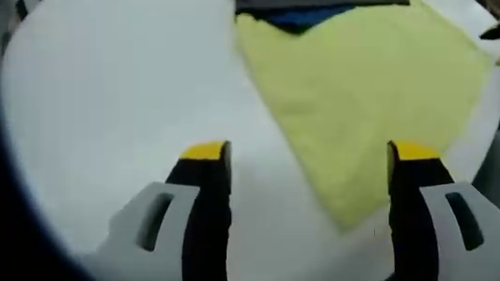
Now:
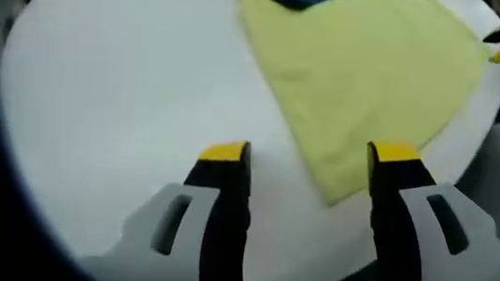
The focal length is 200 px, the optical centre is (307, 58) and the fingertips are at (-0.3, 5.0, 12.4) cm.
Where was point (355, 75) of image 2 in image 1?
[359, 100]
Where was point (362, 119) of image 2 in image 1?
[369, 144]
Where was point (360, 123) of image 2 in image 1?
[367, 148]
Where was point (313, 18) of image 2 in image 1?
[313, 40]
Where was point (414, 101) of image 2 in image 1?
[419, 120]
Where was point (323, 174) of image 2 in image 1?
[335, 202]
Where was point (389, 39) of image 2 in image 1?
[391, 58]
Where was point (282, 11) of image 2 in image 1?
[280, 35]
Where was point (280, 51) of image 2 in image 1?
[282, 80]
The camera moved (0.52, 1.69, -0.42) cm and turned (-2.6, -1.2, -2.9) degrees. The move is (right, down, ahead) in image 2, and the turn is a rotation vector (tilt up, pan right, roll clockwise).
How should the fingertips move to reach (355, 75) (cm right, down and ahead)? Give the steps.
Match in image 1: (359, 100)
Lens distortion: too large to triangulate
Depth by eye ~ 18.0 cm
Right of the camera = (x - centre x) * depth / focal length = (355 - 307) * 18.0 / 200 = 4.3 cm
Down from the camera = (y - centre y) * depth / focal length = (75 - 58) * 18.0 / 200 = 1.5 cm
From the fingertips = (right, down, depth) - fingertips = (4.3, 1.5, 18.0) - (-0.3, 5.0, 12.4) = (4.6, -3.5, 5.6) cm
Is that point where the fingertips would close? no
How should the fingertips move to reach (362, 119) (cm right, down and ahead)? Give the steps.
Match in image 1: (369, 144)
Lens distortion: too large to triangulate
Depth by eye ~ 15.2 cm
Right of the camera ~ 4.4 cm
Down from the camera ~ 4.9 cm
From the fingertips = (right, down, depth) - fingertips = (4.4, 4.9, 15.2) - (-0.3, 5.0, 12.4) = (4.7, -0.1, 2.8) cm
Is that point where the fingertips would close? no
